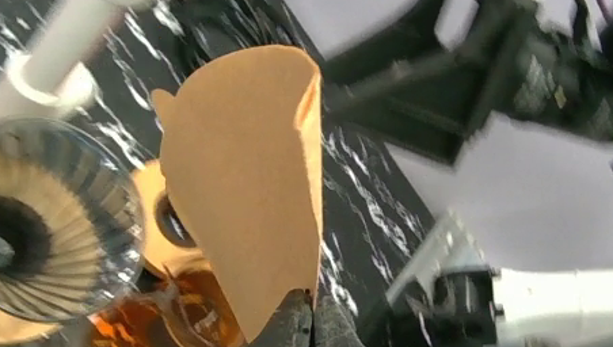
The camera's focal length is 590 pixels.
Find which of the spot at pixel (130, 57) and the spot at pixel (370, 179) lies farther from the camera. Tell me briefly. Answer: The spot at pixel (370, 179) lies farther out.
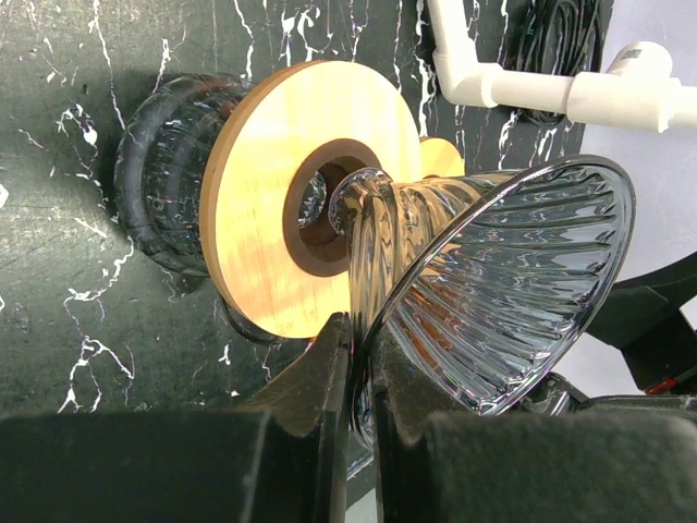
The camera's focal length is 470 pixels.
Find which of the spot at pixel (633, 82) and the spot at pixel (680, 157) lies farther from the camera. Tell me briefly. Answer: The spot at pixel (680, 157) lies farther out.
